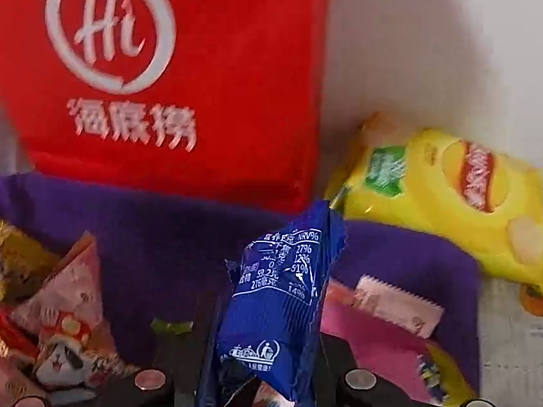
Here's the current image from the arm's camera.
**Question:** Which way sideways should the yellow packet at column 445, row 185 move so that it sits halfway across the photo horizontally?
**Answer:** left

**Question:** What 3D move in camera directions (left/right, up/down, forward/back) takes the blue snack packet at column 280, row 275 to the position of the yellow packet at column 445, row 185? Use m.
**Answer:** right by 0.127, up by 0.030 and forward by 0.162

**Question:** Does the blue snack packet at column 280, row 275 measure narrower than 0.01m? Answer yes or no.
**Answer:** No

